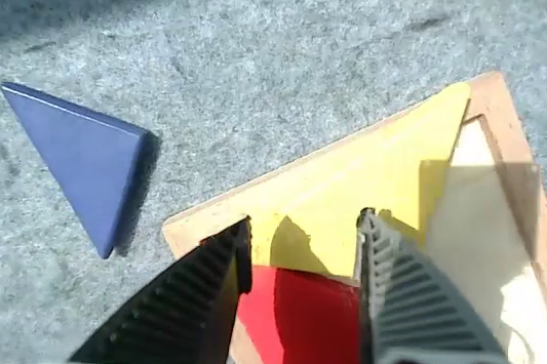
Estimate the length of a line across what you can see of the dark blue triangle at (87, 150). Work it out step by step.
True size ~ 3.1 cm
Edges: (51, 172), (132, 124)
Size in pixels = sqrt((132 - 51)**2 + (172 - 124)**2) = 94 px
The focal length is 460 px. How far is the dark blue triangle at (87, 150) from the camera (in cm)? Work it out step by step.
Distance = focal length * true size / size in pixels = 460 * 3.1 / 94 = 15.2 cm
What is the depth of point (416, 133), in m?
0.148
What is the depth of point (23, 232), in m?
0.168
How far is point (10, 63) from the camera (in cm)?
15.4
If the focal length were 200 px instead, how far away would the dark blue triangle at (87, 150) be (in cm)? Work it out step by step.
Distance = focal length * true size / size in pixels = 200 * 3.1 / 94 = 6.6 cm
